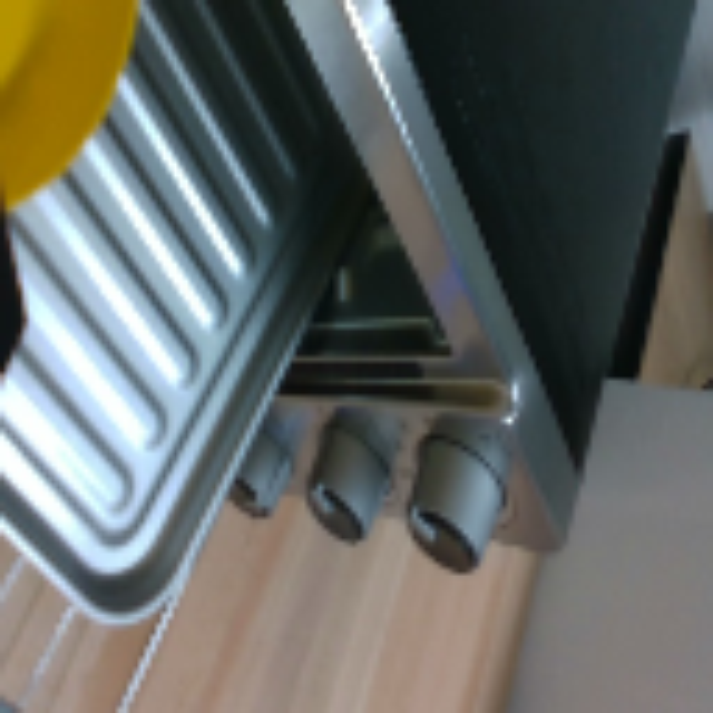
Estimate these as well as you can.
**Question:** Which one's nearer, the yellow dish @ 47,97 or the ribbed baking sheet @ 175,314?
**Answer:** the yellow dish

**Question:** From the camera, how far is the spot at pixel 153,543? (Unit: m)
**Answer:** 0.256 m

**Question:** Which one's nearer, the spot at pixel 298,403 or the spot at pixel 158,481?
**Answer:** the spot at pixel 158,481

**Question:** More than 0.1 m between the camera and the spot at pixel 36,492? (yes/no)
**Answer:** yes

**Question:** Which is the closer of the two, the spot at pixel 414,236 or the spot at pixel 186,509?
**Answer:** the spot at pixel 414,236

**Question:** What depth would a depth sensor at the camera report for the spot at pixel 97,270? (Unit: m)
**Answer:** 0.244 m

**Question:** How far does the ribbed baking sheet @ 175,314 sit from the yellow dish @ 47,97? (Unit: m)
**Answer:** 0.081 m

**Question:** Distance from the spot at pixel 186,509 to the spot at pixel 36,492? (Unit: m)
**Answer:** 0.055 m

